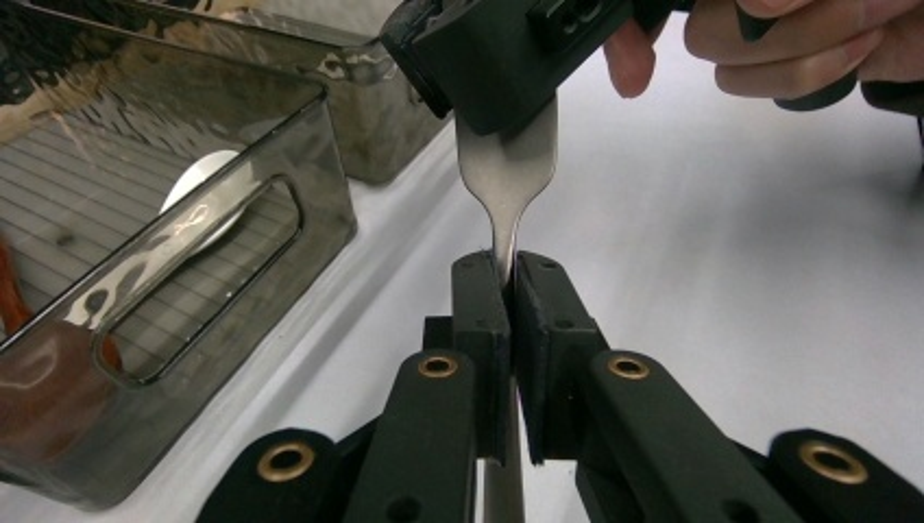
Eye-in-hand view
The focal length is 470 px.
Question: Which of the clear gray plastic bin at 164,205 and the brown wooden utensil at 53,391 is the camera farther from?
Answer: clear gray plastic bin

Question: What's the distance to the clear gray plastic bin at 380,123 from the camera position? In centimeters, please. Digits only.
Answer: 23.0

